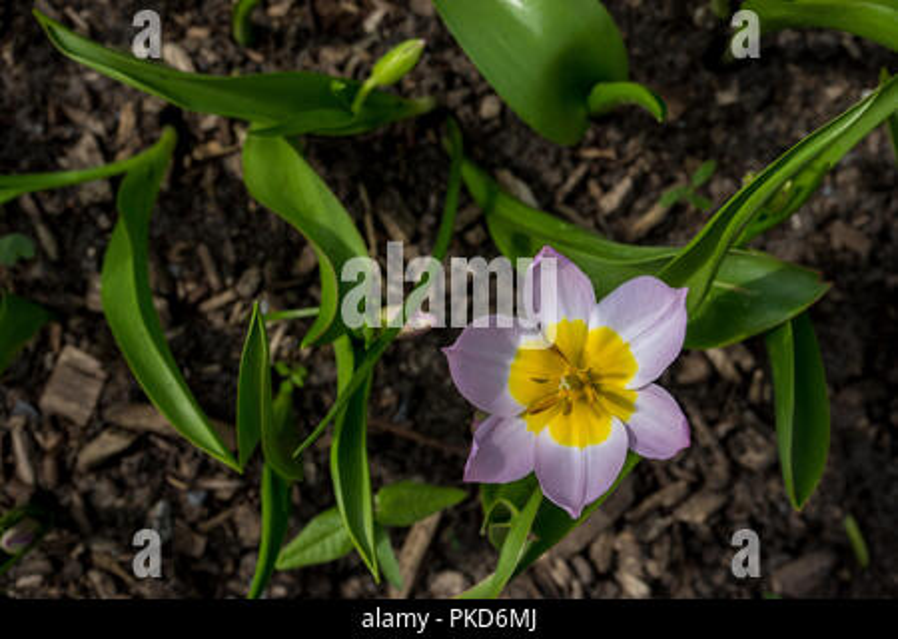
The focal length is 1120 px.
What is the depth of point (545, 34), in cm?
32.6
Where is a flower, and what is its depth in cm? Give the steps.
Pixel: (573, 382)
Edges: (483, 482), (663, 282)
Size in the image = √((663 − 483)² + (482 − 282)²) = 269 px
True size ≈ 6.9 cm
Depth = focal length × true size / size in the image = 1120 × 6.9 / 269 = 28.7 cm
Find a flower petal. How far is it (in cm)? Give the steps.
Pixel: (645, 324)
Edges: (633, 280), (659, 376)
Size in the image = √((659 − 633)² + (376 − 280)²) = 99 px
True size ≈ 2.5 cm
Depth = focal length × true size / size in the image = 1120 × 2.5 / 99 = 28.3 cm
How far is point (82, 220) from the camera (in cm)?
38.9
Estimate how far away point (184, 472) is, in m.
0.391
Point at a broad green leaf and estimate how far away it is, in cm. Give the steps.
Pixel: (242, 90)
Edges: (50, 38), (426, 110)
Size in the image = √((426 − 50)² + (110 − 38)²) = 383 px
True size ≈ 11.0 cm
Depth = focal length × true size / size in the image = 1120 × 11.0 / 383 = 32.2 cm
